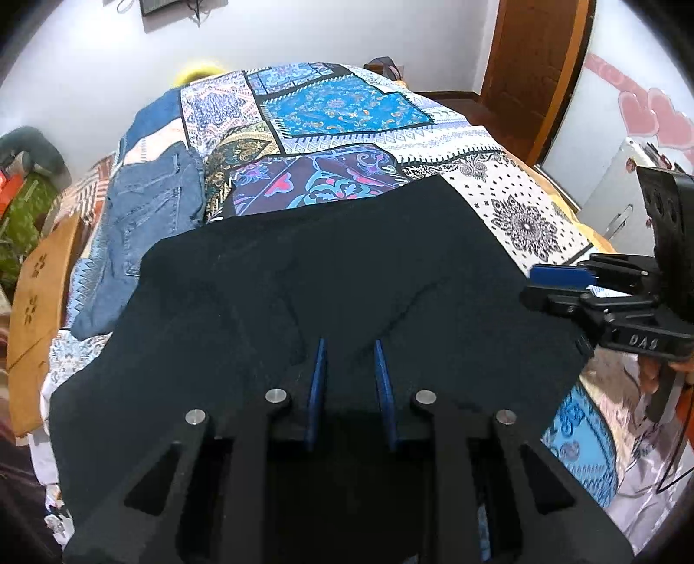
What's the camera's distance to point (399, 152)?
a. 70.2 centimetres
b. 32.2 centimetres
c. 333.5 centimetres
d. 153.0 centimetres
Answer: b
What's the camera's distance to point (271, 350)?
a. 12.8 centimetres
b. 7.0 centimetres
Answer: a
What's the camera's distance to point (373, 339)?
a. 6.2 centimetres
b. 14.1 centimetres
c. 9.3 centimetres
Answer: b
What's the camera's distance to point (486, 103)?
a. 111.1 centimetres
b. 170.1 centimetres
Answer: b
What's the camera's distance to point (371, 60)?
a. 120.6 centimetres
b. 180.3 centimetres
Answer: a
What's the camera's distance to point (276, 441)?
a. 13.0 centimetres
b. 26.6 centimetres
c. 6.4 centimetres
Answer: c
